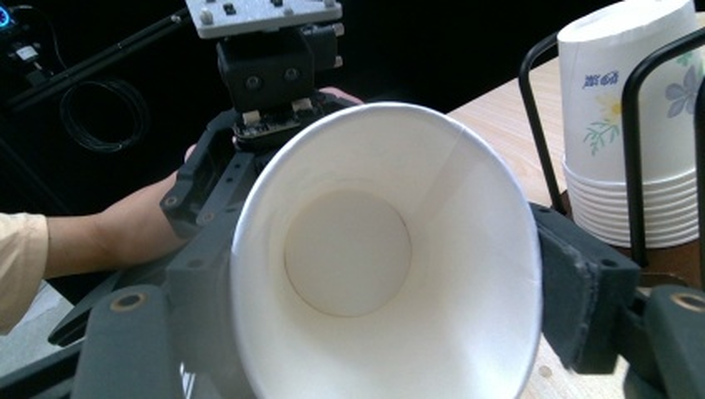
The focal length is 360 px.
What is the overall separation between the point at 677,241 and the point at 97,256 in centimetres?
50.5

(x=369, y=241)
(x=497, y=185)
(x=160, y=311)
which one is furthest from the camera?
(x=369, y=241)

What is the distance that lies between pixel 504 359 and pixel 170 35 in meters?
0.936

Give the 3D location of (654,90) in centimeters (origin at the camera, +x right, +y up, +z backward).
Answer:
(14.2, 5.1, -16.8)

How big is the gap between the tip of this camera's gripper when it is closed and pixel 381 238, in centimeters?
1.0

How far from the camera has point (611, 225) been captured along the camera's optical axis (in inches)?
8.31

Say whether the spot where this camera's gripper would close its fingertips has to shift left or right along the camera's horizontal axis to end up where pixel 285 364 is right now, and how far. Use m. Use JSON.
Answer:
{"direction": "left", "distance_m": 0.024}

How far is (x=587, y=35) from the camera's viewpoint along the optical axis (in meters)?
0.176

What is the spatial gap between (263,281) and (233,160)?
0.109 m

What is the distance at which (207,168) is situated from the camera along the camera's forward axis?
172mm

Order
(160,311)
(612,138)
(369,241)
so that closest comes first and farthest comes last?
(160,311) → (369,241) → (612,138)

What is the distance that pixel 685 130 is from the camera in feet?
0.573

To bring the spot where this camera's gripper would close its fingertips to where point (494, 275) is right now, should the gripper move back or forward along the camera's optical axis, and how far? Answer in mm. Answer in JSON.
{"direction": "back", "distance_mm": 25}

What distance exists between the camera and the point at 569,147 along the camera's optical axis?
21.0cm

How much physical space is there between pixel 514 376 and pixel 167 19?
954mm

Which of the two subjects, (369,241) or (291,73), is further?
(291,73)

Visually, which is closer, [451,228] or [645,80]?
[451,228]

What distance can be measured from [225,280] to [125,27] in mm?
943

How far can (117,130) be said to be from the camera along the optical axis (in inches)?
33.46

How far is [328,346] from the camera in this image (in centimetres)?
9.8

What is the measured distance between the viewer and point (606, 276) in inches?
2.60

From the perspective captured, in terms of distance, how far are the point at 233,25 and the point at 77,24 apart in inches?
33.47

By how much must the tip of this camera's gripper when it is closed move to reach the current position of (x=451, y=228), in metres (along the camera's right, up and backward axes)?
(0.018, -0.001, 0.015)

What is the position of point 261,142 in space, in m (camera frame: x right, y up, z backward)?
(-0.046, 0.029, -0.183)

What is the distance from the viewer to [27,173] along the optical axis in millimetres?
794

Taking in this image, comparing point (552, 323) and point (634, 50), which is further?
point (634, 50)

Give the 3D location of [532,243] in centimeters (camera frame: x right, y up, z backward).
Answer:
(3.9, -1.0, -7.8)
